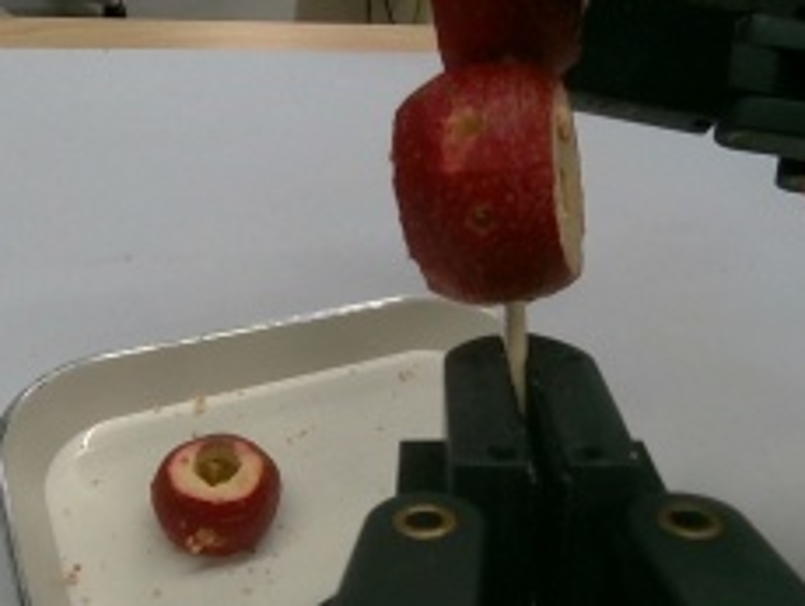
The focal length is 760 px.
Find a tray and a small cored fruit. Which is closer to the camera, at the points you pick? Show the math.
Tray: at (323, 383), depth ≈ 23.1 cm
Small cored fruit: at (215, 488), depth ≈ 17.3 cm
Depths: 17.3 < 23.1
Answer: small cored fruit
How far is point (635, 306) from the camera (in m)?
0.304
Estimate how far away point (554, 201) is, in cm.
8.1
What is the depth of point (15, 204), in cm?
26.9
